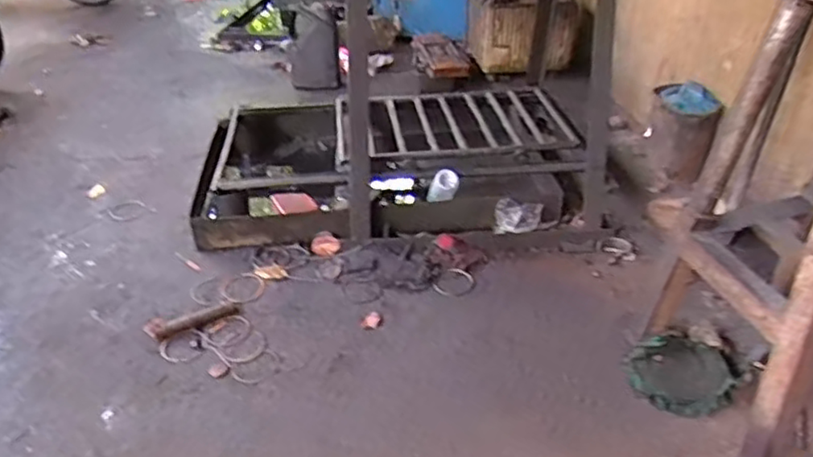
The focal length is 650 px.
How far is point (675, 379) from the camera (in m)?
1.320
